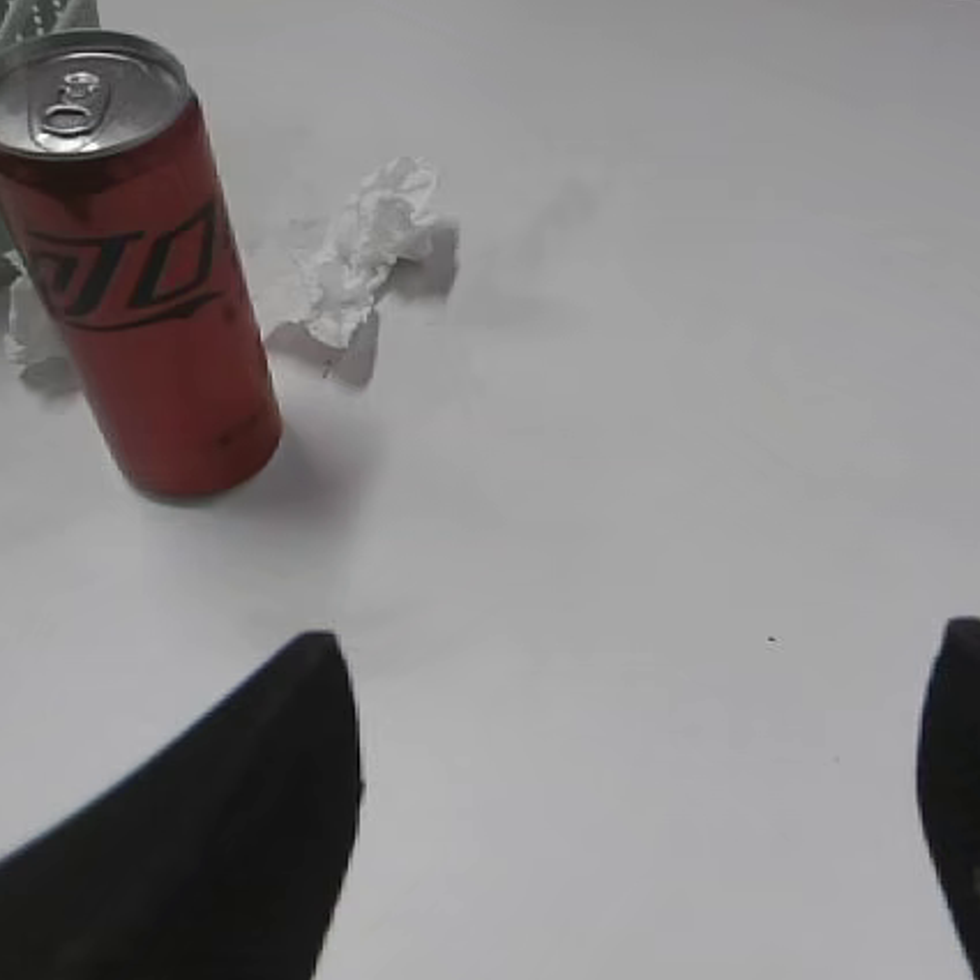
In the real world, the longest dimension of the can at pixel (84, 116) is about 14.1 cm.
